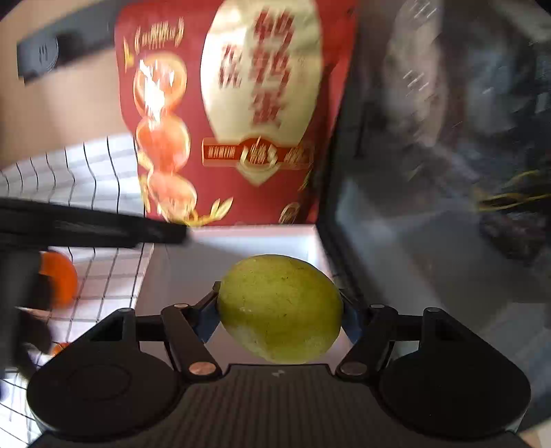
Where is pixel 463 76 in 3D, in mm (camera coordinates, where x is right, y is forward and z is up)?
(133, 122, 111)

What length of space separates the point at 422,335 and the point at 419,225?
7.66 inches

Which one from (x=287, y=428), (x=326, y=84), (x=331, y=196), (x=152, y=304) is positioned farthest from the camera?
(x=331, y=196)

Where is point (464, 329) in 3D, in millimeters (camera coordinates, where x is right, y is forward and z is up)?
(63, 65, -33)

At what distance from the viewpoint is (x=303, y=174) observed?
278 millimetres

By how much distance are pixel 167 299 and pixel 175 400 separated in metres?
0.277

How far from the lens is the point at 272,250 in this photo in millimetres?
325

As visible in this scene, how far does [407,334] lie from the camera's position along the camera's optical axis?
0.077 meters

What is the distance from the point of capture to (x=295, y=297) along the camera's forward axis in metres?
0.098

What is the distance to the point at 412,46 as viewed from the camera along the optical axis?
162mm

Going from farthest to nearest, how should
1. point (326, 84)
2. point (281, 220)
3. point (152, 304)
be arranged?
point (281, 220)
point (152, 304)
point (326, 84)

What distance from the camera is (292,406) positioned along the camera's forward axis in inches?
1.73

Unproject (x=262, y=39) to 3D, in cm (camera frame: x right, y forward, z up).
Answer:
(-1.5, 19.5, 18.2)

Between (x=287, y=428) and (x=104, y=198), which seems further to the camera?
(x=104, y=198)

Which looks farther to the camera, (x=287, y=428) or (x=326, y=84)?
(x=326, y=84)

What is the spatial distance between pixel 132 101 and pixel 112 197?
7.52 inches

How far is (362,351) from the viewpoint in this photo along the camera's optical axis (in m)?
0.063

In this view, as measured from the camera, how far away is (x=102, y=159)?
33.2cm

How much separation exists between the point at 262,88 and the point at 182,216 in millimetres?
182

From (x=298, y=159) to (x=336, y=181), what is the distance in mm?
90

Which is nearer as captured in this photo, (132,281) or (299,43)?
(299,43)

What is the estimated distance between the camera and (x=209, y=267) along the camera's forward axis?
1.086 ft

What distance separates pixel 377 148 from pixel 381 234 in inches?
5.68
